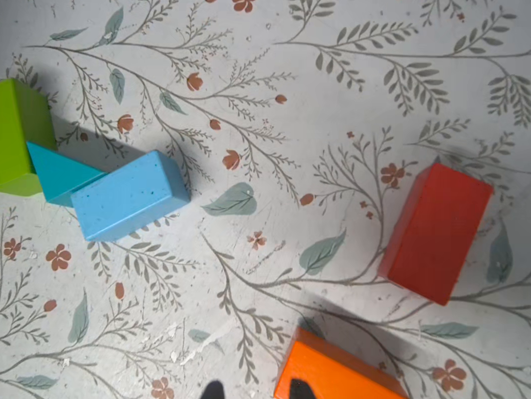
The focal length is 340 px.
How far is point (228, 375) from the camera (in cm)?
19.9
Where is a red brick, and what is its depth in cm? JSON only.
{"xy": [437, 232], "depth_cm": 16.5}
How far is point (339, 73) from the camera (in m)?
0.21
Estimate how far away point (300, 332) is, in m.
0.18
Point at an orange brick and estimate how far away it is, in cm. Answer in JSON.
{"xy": [343, 394], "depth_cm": 16.1}
